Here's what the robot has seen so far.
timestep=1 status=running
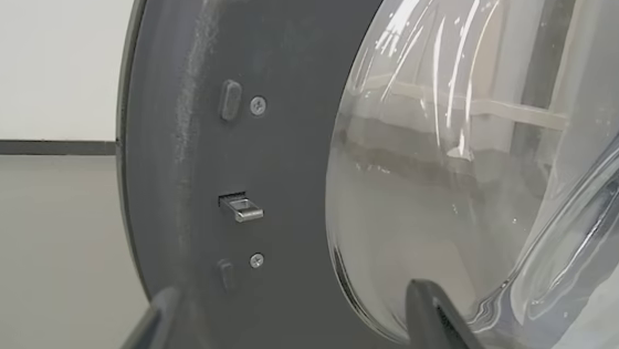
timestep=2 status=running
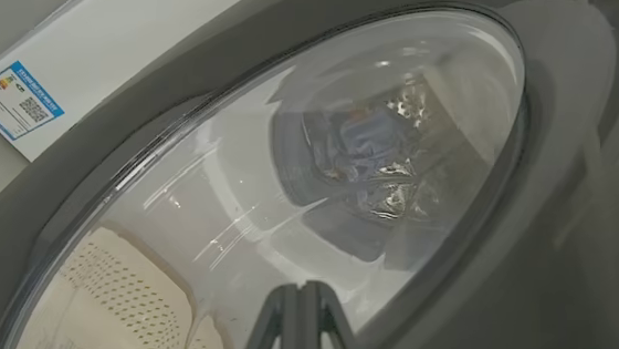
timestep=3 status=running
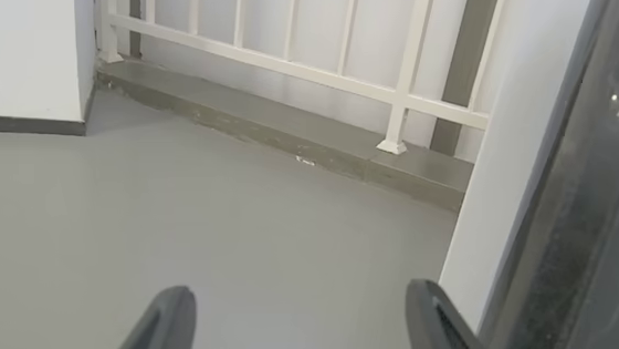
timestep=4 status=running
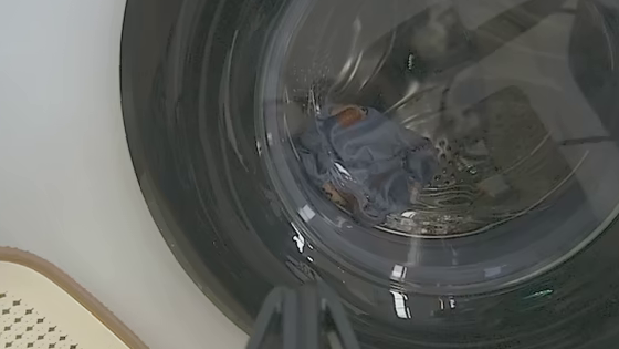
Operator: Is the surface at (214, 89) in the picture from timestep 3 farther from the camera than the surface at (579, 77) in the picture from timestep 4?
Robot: Yep
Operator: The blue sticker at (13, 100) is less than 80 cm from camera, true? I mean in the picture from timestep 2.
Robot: Yep
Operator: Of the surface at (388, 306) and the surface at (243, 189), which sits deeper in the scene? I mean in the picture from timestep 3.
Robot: The surface at (243, 189)
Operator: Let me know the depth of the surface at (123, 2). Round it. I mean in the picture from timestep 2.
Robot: 45 cm
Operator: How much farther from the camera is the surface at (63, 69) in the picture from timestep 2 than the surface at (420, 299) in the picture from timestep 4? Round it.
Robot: 8 cm
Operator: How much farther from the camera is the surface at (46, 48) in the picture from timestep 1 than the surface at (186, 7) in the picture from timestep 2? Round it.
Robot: 100 cm
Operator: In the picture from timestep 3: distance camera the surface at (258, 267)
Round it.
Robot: 101 cm
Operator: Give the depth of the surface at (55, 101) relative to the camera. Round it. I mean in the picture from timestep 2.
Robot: 55 cm
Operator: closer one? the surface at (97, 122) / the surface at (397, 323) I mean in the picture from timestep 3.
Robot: The surface at (397, 323)
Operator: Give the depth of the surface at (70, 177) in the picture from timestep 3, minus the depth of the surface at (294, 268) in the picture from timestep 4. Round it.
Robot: 82 cm
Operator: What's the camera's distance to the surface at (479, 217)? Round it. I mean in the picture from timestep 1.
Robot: 24 cm
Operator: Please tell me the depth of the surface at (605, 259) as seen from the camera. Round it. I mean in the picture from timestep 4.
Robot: 39 cm
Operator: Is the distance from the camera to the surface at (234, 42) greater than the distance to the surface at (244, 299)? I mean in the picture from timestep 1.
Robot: Nope
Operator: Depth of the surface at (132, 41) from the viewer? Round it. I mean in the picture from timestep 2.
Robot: 48 cm
